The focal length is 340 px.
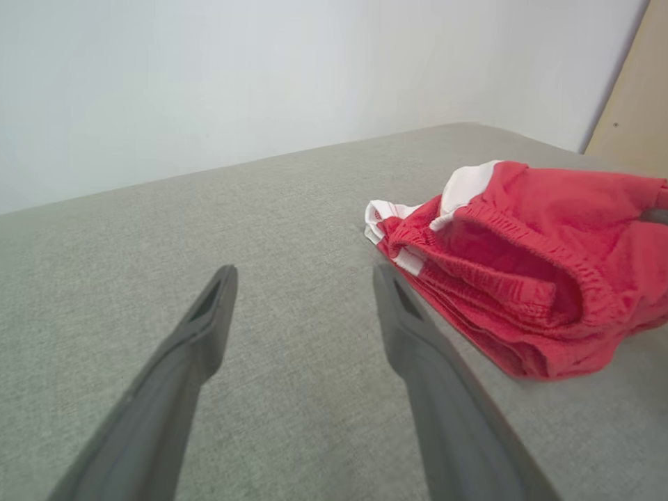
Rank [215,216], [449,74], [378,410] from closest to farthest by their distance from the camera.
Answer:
[378,410]
[215,216]
[449,74]

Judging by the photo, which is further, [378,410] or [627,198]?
[627,198]

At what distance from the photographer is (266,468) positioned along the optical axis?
0.449 feet

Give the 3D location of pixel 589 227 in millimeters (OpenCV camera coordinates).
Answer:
(153, -14, 212)

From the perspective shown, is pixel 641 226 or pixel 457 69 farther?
pixel 457 69

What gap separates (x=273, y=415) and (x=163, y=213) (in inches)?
8.47

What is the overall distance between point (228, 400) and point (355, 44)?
25.01 inches

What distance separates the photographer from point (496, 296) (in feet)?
0.637

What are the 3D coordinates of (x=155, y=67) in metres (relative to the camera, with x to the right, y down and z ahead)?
(-0.254, -0.264, 0.462)

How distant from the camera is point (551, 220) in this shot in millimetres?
213

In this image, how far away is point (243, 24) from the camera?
0.500 metres

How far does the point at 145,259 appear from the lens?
0.758ft

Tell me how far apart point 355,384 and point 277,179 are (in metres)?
0.251

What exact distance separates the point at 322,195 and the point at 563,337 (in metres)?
0.221

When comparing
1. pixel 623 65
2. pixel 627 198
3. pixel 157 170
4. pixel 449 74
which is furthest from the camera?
pixel 623 65

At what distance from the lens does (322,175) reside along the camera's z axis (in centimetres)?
37.1

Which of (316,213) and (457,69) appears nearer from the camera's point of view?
(316,213)

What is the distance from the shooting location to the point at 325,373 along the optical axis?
0.569 ft

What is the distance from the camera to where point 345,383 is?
6.73 inches

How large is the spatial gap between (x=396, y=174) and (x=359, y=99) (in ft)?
1.160

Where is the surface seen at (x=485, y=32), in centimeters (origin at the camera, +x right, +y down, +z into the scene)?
(32.0, -46.2, 74.4)

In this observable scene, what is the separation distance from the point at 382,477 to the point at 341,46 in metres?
0.642

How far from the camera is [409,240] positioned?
0.226 meters
